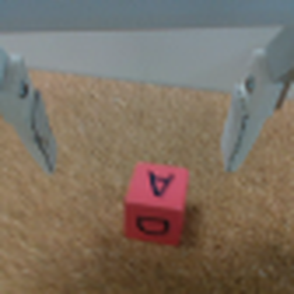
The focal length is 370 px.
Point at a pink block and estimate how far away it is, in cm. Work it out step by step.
Pixel: (155, 204)
Edges: (151, 239), (159, 165)
Apparent size = √((159 - 151)² + (239 - 165)²) = 74 px
Real size ≈ 4.4 cm
Distance = focal length × real size / apparent size = 370 × 4.4 / 74 = 22.0 cm
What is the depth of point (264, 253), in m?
0.23
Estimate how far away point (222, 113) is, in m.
0.34
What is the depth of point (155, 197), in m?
0.21
